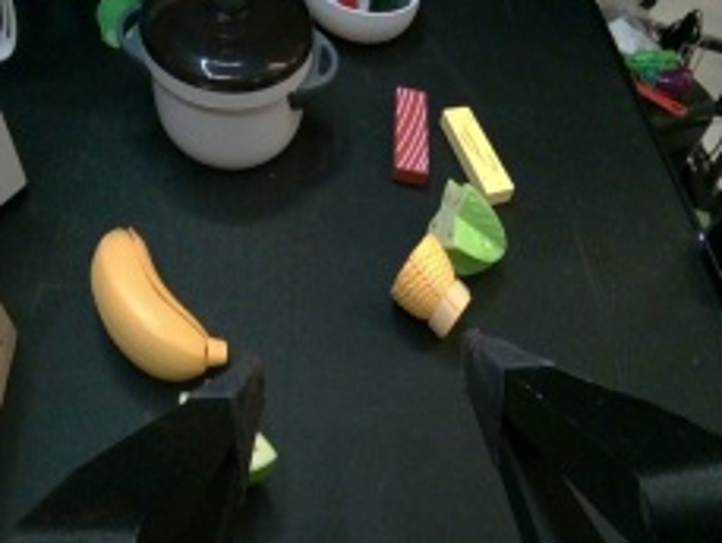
Would a depth camera at this viewpoint give the red block near (408, 137) a lesser depth reading than the banana? no
To make 'the red block near (408, 137) is ___ the camera than the banana' true, which would you put in the blank, farther from or closer to? farther from
A person stands across from the camera looking straight at it. To that person, is the banana on the left or right side of the yellow block near (474, 156)? right
If the banana stays put and the red block near (408, 137) is nudged so they separate, which way is the red block near (408, 137) nudged, left or right, as the camera sees it? right
For a viewer looking at a mirror reflection of this photo, which item sits on the right-hand side, the pot lid or the red block near (408, 137)? the pot lid
Suppose the picture is reflected across a vertical line. Would the yellow block near (474, 156) then sit to the right or left of the pot lid? left
